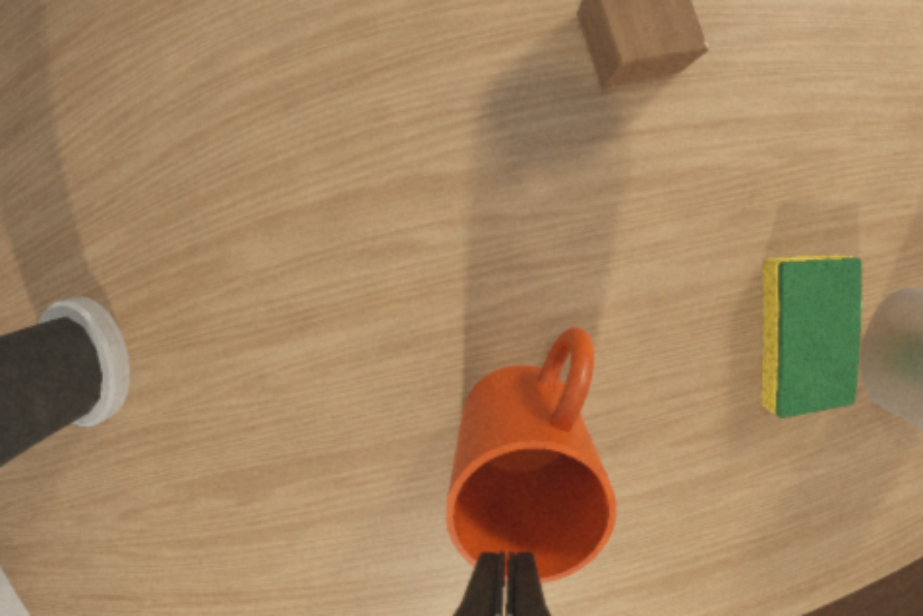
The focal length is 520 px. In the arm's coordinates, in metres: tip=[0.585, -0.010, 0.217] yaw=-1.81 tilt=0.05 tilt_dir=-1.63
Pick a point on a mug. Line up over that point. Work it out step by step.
Mug: pixel (535, 481)
Where the gripper would land: (501, 409)
Offset right in the image ≈ 0.019 m
Offset up in the image ≈ -0.040 m
Image right, in the arm's axes = (cos(yaw), sin(yaw)) = (cos(-1.81), sin(-1.81)) = (-0.237, -0.972)
Image up, in the arm's axes = (-sin(yaw), cos(yaw)) = (0.972, -0.237)
Move = offset right * image right + offset up * image up = 0.019 * (-0.237, -0.972) + (-0.040) * (0.972, -0.237) = (-0.043, -0.009) m
New position = tip + move = (0.585, -0.010) + (-0.043, -0.009) = (0.542, -0.019) m
Distance to move = sqrt((-0.043)^2 + (-0.009)^2) = 0.044 m
Lined up already (within 0.02 m)? 0.044 >= 0.02, so no
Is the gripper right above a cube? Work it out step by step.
Cube: pixel (639, 26)
Where the gripper would land: (501, 409)
Offset right in the image ≈ 0.064 m
Offset up in the image ≈ 0.204 m
Image right, in the arm's axes = (cos(yaw), sin(yaw)) = (cos(-1.81), sin(-1.81)) = (-0.237, -0.972)
Image up, in the arm's axes = (-sin(yaw), cos(yaw)) = (0.972, -0.237)
Move = offset right * image right + offset up * image up = 0.064 * (-0.237, -0.972) + 0.204 * (0.972, -0.237) = (0.183, -0.111) m
New position = tip + move = (0.585, -0.010) + (0.183, -0.111) = (0.768, -0.121) m
Distance to move = sqrt(0.183^2 + (-0.111)^2) = 0.214 m
Lined up (within 0.02 m)? 0.214 >= 0.02, so no
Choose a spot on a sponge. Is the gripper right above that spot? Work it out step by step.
Sponge: pixel (811, 334)
Where the gripper would land: (501, 409)
Offset right in the image ≈ 0.180 m
Offset up in the image ≈ 0.050 m
Image right, in the arm's axes = (cos(yaw), sin(yaw)) = (cos(-1.81), sin(-1.81)) = (-0.237, -0.972)
Image up, in the arm's axes = (-sin(yaw), cos(yaw)) = (0.972, -0.237)
Move = offset right * image right + offset up * image up = 0.180 * (-0.237, -0.972) + 0.050 * (0.972, -0.237) = (0.006, -0.187) m
New position = tip + move = (0.585, -0.010) + (0.006, -0.187) = (0.591, -0.197) m
Distance to move = sqrt(0.006^2 + (-0.187)^2) = 0.187 m
Lined up (within 0.02 m)? 0.187 >= 0.02, so no
